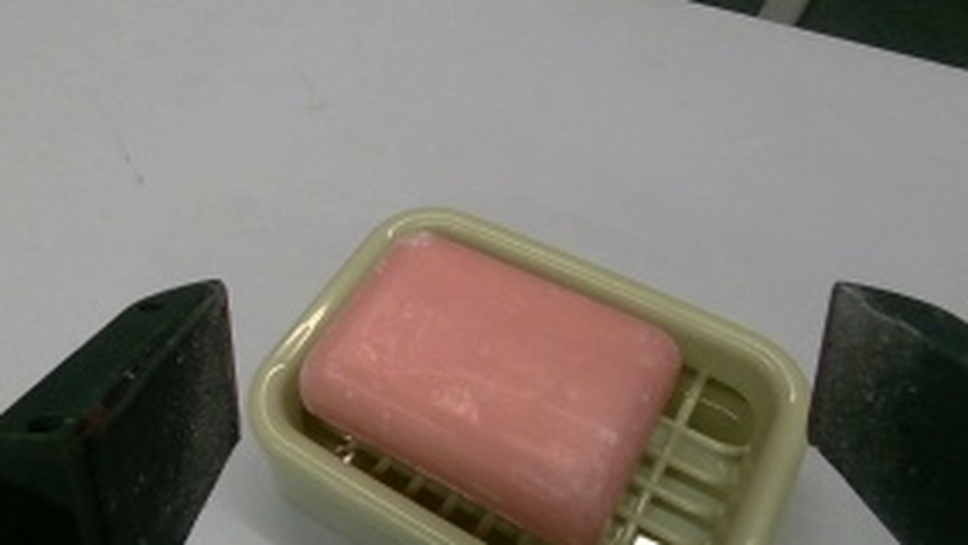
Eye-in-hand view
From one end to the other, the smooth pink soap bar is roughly 7.5 centimetres.
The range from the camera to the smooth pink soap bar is 16.4 centimetres.
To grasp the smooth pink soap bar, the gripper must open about 5.2 centimetres.
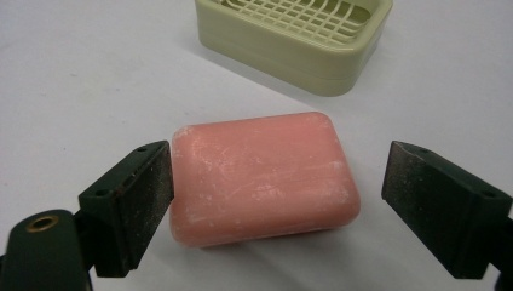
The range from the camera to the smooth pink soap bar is 10.5 centimetres.
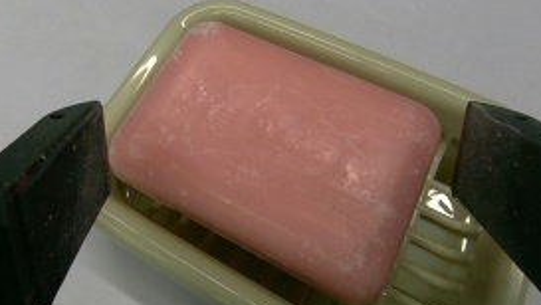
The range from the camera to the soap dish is 11.1 centimetres.
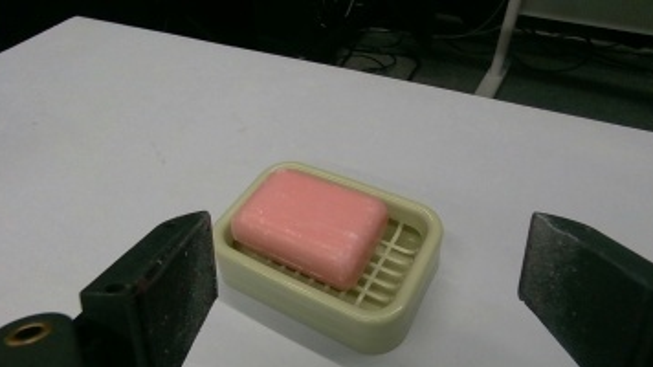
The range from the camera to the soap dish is 19.1 centimetres.
